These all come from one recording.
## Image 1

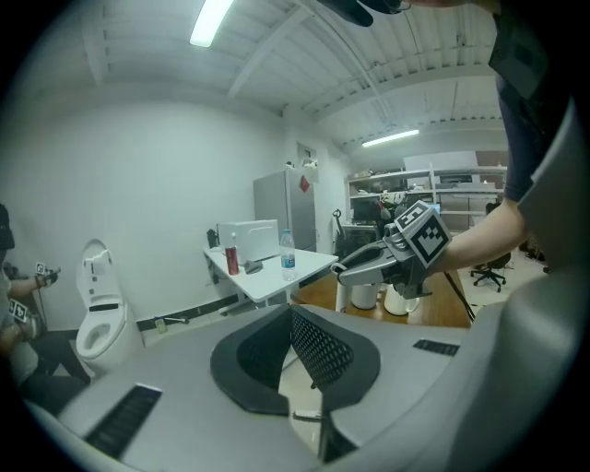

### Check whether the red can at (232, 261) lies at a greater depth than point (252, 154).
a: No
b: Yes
a

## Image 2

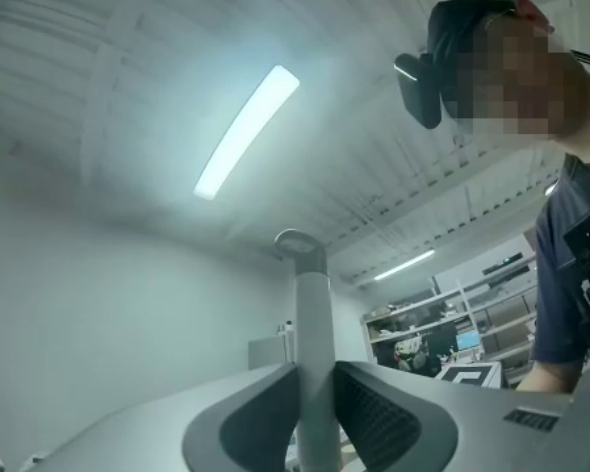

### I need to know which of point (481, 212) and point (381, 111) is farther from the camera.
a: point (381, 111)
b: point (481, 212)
b

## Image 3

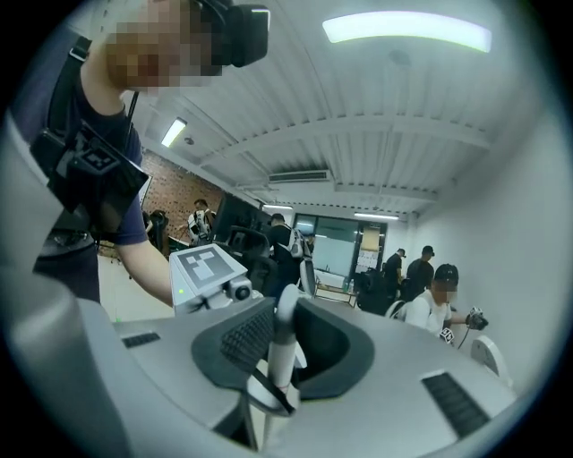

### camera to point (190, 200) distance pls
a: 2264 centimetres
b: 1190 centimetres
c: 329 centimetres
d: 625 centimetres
c

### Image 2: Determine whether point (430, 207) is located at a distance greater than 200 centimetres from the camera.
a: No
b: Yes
b

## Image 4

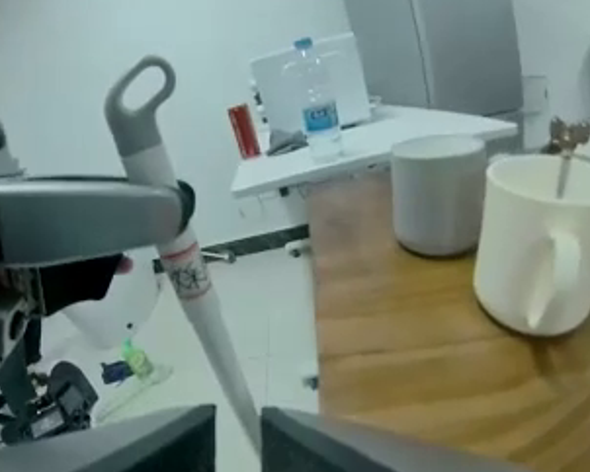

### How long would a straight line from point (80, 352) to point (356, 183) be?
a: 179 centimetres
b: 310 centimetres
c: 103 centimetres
a

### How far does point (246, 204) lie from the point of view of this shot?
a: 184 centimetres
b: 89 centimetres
a

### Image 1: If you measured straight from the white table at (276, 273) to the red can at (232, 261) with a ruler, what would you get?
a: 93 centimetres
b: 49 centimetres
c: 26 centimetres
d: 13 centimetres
c

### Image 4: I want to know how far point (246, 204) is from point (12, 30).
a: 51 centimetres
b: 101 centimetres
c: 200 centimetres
c

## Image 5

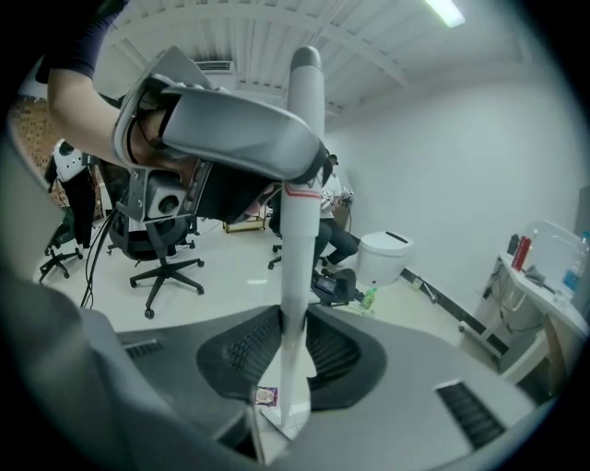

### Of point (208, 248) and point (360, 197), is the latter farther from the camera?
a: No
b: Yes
b

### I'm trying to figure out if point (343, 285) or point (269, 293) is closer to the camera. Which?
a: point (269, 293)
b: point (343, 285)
b

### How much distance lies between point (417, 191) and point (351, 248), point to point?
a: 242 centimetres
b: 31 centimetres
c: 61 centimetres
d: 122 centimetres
d

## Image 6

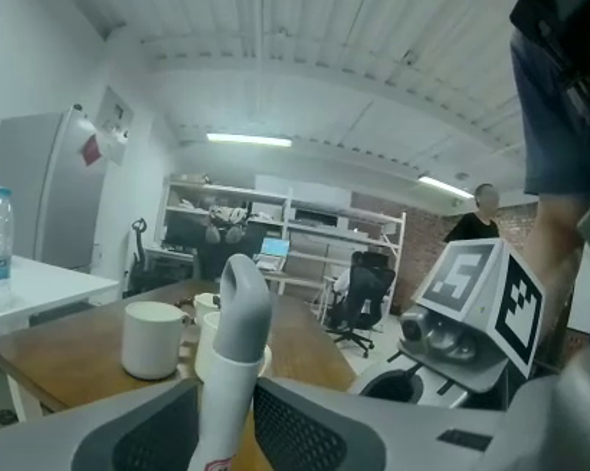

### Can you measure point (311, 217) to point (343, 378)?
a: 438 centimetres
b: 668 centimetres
a

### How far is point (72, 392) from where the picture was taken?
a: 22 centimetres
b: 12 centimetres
b

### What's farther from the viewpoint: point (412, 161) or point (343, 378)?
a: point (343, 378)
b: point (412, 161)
b

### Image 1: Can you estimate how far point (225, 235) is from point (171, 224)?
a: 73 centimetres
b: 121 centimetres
a

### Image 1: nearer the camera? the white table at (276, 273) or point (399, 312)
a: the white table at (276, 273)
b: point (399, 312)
b

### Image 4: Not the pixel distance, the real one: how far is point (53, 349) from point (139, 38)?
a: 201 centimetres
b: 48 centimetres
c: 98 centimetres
a

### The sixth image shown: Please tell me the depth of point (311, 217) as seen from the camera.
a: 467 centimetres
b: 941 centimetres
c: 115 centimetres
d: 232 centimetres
a

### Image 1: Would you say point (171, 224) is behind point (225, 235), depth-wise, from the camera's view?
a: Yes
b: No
a

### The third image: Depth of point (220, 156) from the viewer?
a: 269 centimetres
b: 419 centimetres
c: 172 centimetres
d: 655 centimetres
a

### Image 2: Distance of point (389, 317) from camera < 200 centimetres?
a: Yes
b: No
b

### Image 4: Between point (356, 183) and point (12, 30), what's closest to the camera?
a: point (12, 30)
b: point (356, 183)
b

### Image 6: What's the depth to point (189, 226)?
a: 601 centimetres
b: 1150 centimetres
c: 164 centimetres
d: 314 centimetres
d

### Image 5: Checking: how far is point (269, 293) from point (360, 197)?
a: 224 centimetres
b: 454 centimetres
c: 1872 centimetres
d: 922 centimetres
a

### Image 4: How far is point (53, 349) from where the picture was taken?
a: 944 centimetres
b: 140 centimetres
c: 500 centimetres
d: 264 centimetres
b

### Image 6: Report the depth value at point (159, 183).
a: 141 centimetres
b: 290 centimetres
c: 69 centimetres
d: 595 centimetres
b

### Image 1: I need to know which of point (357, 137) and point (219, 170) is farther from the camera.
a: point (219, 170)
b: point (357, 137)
b

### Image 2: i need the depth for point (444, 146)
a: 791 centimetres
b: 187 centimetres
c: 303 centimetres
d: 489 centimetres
b

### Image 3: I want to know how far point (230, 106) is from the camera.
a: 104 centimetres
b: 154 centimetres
b

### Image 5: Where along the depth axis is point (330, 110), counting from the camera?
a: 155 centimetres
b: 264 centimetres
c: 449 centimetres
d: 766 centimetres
b

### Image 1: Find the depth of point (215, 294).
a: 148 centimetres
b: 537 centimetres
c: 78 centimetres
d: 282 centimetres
a

